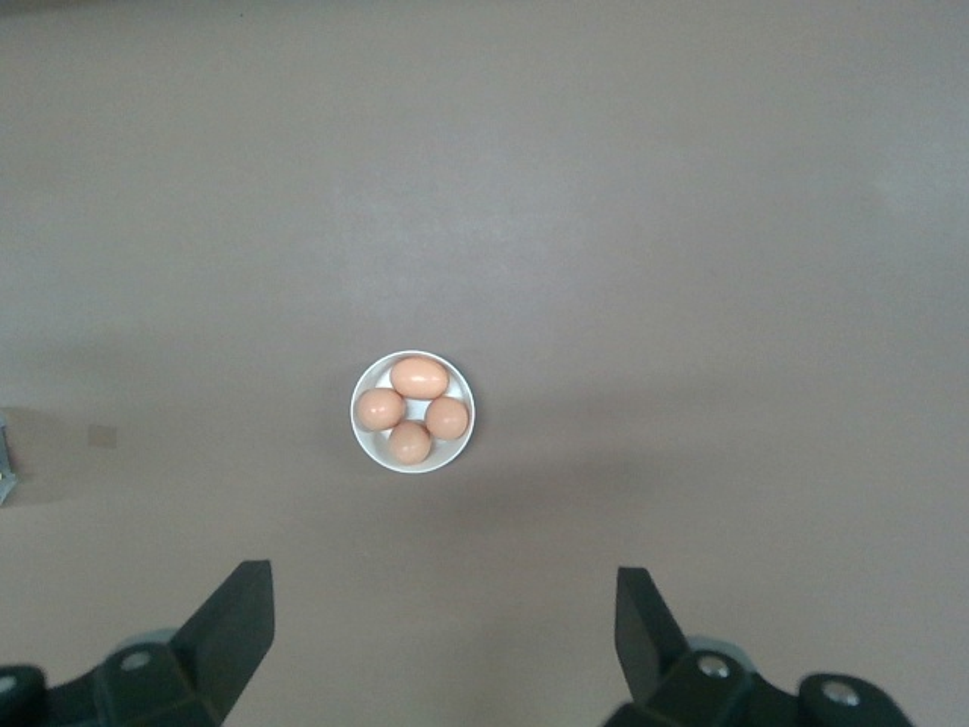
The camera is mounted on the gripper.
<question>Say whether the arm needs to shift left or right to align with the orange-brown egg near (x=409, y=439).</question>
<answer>Left.</answer>
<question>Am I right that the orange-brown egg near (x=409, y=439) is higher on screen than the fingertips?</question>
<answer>Yes.</answer>
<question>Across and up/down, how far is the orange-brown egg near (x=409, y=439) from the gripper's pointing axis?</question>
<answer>0.061 metres to the left, 0.057 metres down.</answer>
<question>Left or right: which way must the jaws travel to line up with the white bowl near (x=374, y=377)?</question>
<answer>Left.</answer>
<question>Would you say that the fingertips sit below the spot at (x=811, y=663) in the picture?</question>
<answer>No.</answer>
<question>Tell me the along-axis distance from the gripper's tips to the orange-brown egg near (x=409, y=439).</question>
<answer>About 0.395 metres.</answer>
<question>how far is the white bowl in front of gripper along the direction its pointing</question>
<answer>About 0.425 metres.</answer>
